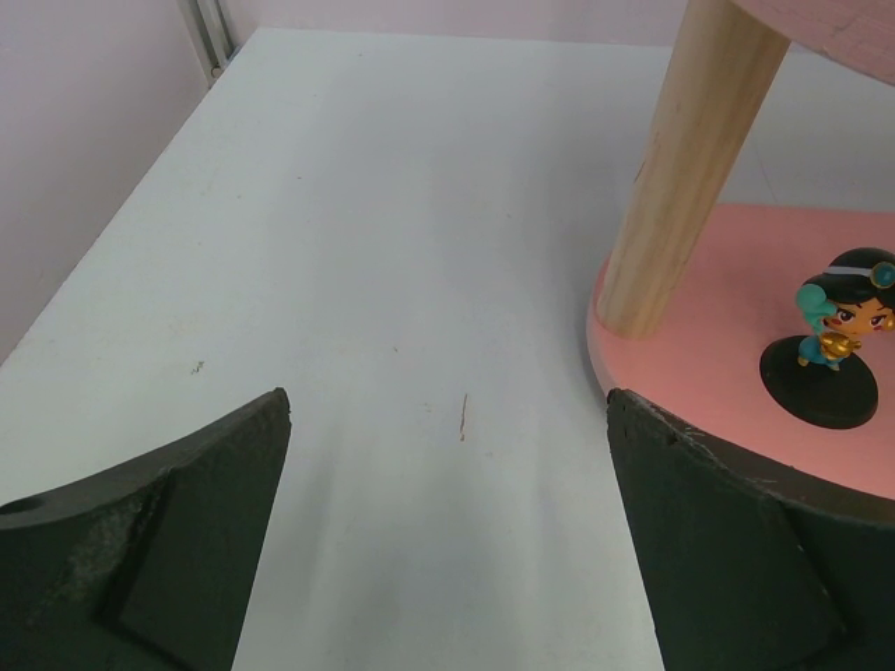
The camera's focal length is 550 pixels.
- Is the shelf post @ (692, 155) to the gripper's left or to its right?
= right
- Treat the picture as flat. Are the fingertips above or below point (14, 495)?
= above
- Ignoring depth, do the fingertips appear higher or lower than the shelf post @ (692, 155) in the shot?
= lower
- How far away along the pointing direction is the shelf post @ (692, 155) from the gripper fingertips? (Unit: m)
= 0.07
